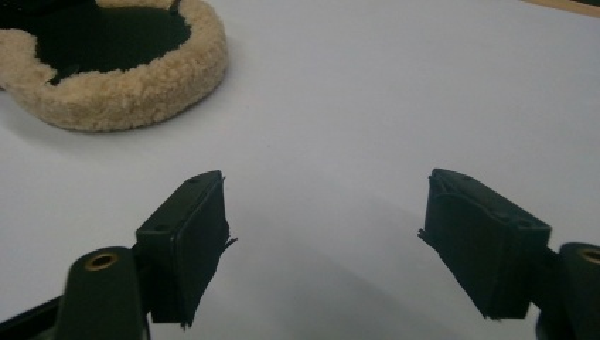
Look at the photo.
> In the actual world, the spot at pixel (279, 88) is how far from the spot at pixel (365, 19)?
13.0 cm
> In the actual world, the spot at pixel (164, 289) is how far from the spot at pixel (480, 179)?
16.2 cm
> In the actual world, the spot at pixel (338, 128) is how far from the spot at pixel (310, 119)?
1.8 cm
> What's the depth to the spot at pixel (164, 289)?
6.5 cm
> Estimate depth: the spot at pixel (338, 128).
18.4 cm
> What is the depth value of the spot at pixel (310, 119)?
18.8 cm
